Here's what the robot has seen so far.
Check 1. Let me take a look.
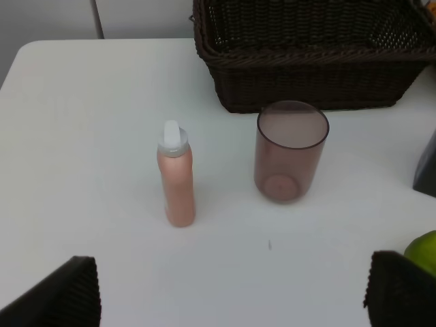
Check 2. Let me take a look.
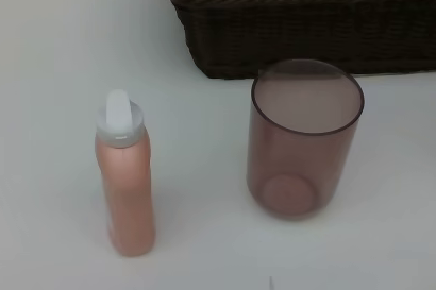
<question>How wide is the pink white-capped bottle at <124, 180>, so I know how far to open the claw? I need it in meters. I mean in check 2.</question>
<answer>0.030 meters</answer>
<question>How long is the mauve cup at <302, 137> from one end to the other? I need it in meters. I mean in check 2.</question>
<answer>0.110 meters</answer>
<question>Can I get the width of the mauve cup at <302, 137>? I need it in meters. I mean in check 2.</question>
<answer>0.064 meters</answer>
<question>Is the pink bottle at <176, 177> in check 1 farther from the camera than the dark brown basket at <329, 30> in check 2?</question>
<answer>nope</answer>
